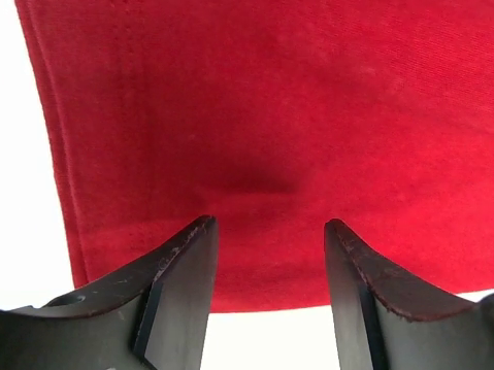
Q1. Please estimate the fingertips' distance from the shirt at (x=316, y=79). (Unit: centimeters)
A1. 5.4 cm.

